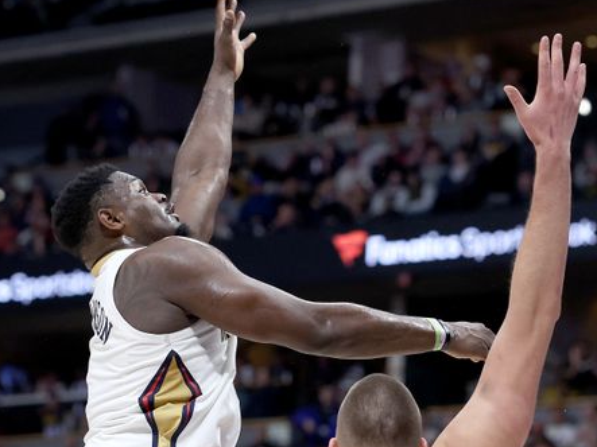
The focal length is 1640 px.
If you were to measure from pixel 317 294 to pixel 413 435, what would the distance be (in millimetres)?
15500

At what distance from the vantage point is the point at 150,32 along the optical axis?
71.7 ft

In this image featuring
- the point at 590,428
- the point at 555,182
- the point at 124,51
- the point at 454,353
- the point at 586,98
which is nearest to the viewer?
the point at 555,182

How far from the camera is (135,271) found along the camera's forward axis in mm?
4552

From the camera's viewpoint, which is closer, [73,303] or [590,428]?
[590,428]

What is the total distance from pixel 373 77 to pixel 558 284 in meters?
18.3

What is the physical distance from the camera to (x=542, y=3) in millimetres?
19938

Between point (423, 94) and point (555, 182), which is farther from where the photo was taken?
point (423, 94)

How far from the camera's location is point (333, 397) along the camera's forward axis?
53.6 feet

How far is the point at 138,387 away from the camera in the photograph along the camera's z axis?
14.7 ft

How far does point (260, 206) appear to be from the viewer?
61.2 feet

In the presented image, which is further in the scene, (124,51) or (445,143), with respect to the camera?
(124,51)

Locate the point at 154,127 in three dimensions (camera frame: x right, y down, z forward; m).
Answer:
(-2.01, -1.34, 22.84)

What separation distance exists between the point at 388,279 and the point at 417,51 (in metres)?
4.79

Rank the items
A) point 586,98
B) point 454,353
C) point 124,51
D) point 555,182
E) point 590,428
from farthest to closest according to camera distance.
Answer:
point 124,51 > point 586,98 > point 590,428 > point 454,353 > point 555,182

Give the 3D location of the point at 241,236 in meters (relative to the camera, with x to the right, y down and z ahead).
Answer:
(-0.63, 0.14, 18.37)

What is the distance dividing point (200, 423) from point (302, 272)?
13501 mm

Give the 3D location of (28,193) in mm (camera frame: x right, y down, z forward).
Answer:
(-3446, -387, 20987)

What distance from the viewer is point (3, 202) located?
851 inches

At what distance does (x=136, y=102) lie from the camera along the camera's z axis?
22.9 m

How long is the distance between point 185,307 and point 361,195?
539 inches

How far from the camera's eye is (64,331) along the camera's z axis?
22.7 metres

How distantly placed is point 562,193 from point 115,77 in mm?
20549
